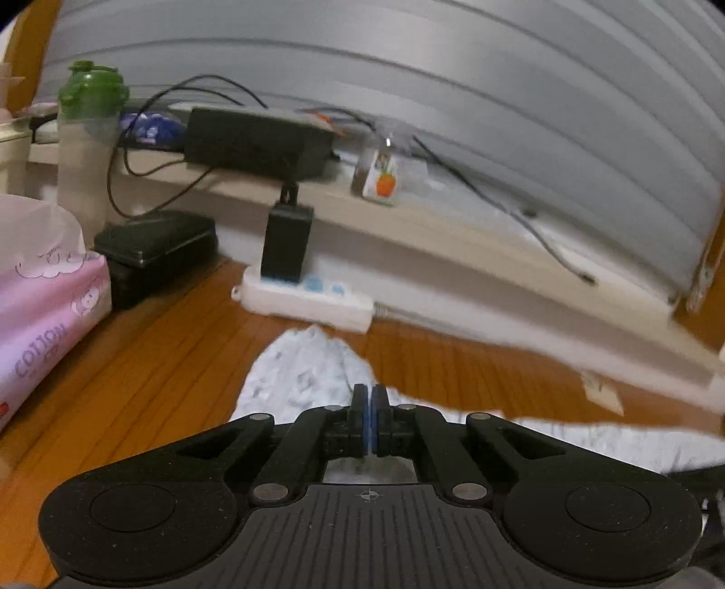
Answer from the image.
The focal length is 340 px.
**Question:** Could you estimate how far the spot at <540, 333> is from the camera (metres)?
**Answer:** ~0.402 m

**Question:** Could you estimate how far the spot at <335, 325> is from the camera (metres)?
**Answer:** ~0.319 m

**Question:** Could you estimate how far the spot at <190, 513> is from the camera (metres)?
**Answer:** ~0.050 m

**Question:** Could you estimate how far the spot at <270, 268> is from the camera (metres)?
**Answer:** ~0.300 m

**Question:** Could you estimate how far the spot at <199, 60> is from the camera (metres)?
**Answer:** ~0.332 m

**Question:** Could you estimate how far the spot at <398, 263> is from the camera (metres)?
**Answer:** ~0.376 m

